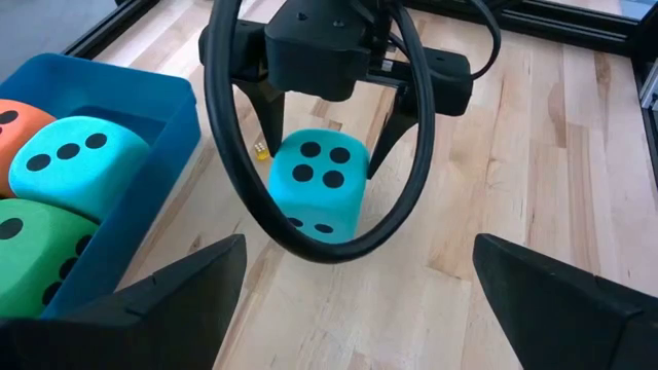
**Question:** How far from the tips of my gripper is the blue tray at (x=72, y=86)?
**Answer:** 438 mm

**Question:** I want to know how far the teal die at (x=76, y=163) is from the camera.
**Answer:** 266 mm

**Question:** Range to the orange die at (x=24, y=118)?
**Answer:** 290 mm

**Question:** Figure out if the end effector must move up or down in its own image frame to point at the orange die at (x=24, y=118).
**Answer:** Up

**Question:** Where's the orange die at (x=24, y=118) relative to the claw, left or right?
**Answer:** Left

**Question:** Lateral offset direction of the teal die at (x=76, y=163) relative to the TCP: left or right?
**Answer:** Left

